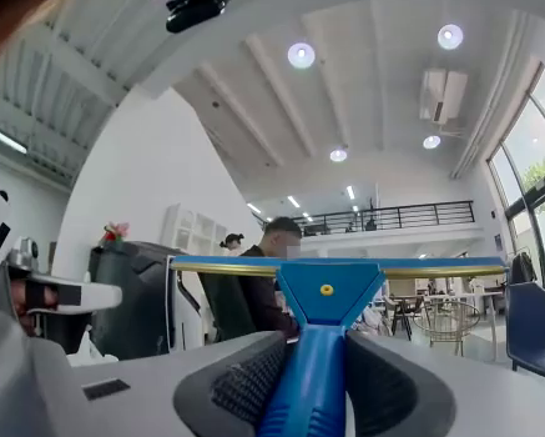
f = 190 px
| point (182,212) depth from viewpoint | 2.78 m. |
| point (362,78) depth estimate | 3.88 m. |
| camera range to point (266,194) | 7.67 m. |
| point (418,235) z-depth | 4.88 m. |
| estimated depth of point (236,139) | 6.58 m. |
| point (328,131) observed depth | 5.81 m. |
